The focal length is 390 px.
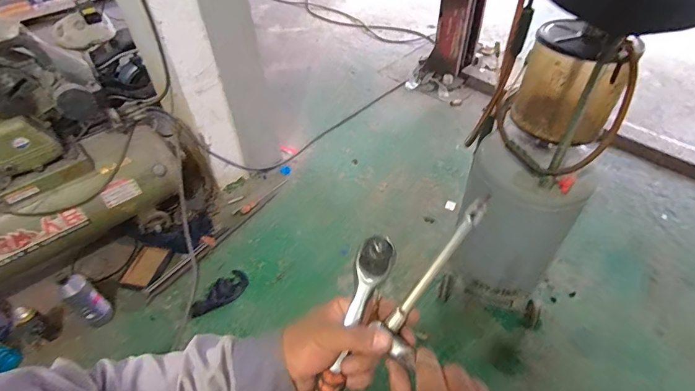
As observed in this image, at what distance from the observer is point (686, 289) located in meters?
1.656

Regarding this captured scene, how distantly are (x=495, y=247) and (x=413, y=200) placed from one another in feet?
1.922

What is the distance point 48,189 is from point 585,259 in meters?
2.254

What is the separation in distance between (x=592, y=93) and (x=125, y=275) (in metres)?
1.928

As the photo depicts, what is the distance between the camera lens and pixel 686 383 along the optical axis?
4.608 feet

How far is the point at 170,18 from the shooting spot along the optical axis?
149.7 cm

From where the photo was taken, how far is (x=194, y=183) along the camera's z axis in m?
2.067

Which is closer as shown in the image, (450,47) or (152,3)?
(152,3)

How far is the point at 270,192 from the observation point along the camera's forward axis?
6.973 feet

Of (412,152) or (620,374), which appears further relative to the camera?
(412,152)

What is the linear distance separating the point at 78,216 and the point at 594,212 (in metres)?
2.416

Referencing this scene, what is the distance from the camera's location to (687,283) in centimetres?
167.4

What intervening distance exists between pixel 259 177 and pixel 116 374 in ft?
5.987

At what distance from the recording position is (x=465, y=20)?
2.549 metres

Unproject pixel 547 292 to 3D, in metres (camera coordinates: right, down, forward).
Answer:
(0.853, 0.414, 1.661)

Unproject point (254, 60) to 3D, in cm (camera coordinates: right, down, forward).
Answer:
(-42.5, -61.7, 177.3)

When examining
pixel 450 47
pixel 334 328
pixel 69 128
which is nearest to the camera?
pixel 334 328

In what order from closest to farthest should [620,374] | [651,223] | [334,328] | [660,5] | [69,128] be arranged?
[334,328] < [660,5] < [620,374] < [69,128] < [651,223]

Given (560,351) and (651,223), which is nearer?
(560,351)

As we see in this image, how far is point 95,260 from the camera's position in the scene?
190.2 cm

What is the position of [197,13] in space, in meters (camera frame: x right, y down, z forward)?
(-0.597, -0.726, 1.553)

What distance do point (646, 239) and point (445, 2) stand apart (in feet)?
6.018

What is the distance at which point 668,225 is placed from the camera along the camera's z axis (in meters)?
1.912
